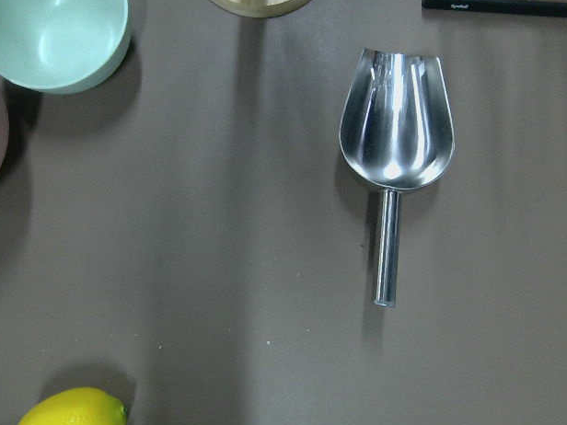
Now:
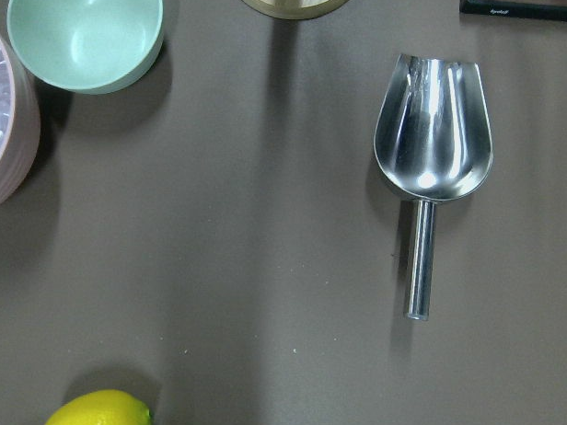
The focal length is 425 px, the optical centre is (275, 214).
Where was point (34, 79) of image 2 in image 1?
[1, 80]
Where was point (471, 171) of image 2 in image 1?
[435, 161]
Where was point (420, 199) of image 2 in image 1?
[385, 188]
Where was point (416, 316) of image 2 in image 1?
[383, 303]
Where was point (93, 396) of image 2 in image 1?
[67, 394]
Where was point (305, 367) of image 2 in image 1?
[279, 358]
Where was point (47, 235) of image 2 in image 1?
[19, 235]
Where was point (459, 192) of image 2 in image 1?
[423, 181]
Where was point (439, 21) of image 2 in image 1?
[402, 17]
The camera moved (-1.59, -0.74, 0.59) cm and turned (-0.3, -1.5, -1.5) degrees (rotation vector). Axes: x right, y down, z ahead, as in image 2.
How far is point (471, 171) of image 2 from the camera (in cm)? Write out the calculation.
In image 1: (435, 161)
Lens distortion: small
Corrected for the turn = (435, 161) rotated by (0.3, 1.5, 1.5) degrees = (449, 163)
Parallax in x = 449 - 471 = -22 px
Pixels from centre = 449 - 275 = 174 px
Depth = (focal length * move right - pixels from centre * move ahead) / parallax = (425 * (-1.59) - 174 * 0.59) / (-22) = (-675.75 - 102.66) / (-22) = -778.41 / (-22) = 35.4 cm
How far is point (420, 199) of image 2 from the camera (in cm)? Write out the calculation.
In image 1: (385, 188)
Lens distortion: small
Corrected for the turn = (385, 188) rotated by (0.3, 1.5, 1.5) degrees = (398, 189)
Parallax in x = 398 - 420 = -22 px
Pixels from centre = 398 - 275 = 123 px
Depth = (focal length * move right - pixels from centre * move ahead) / parallax = (425 * (-1.59) - 123 * 0.59) / (-22) = (-675.75 - 72.57) / (-22) = -748.32 / (-22) = 34.0 cm
